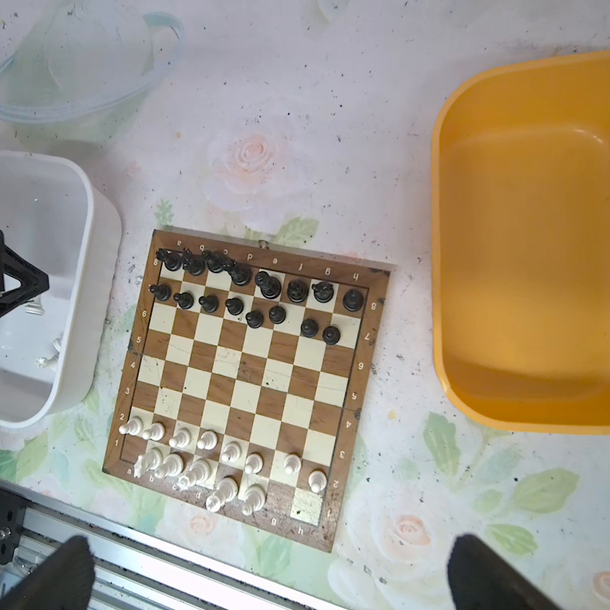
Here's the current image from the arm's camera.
Prompt: If you average the pixel positions of the white chessmen at pixel (316, 480) and the black chessmen at pixel (159, 289), is the result to the left or right of the white chessmen at pixel (316, 480)?
Response: Left

Prompt: Which side of the black chessmen at pixel (159, 289), left or right from the camera's view, can a gripper come in from sideways with no risk of bumping the white chessmen at pixel (316, 480)?
Response: Left

Prompt: If the camera had to face away from the yellow plastic tray at pixel (570, 244), which way would it rotate, left or right?
Response: Left

Prompt: After applying np.flipud to the image, which would appear higher, the black chessmen at pixel (159, 289) or the white chessmen at pixel (316, 480)?
Response: The white chessmen

